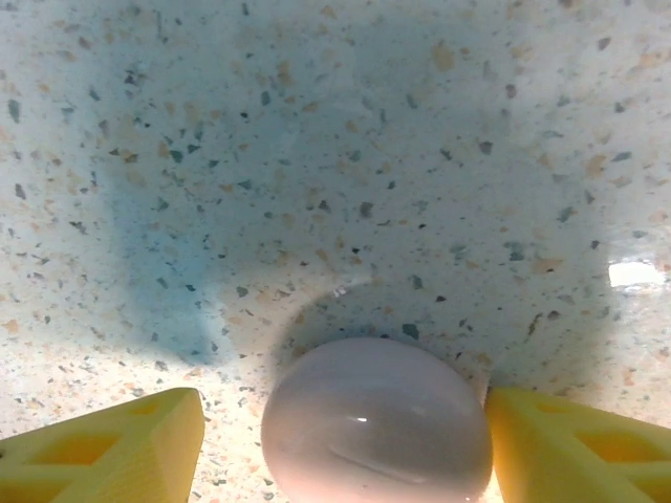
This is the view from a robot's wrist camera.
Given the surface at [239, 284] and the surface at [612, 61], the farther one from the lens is the surface at [239, 284].
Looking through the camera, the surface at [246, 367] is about 10.2 cm away.
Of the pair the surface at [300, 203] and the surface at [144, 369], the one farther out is the surface at [144, 369].
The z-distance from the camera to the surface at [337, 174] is 7.8 cm.
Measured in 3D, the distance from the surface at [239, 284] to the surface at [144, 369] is 4.2 cm.
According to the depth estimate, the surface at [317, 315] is 9.2 cm from the camera.
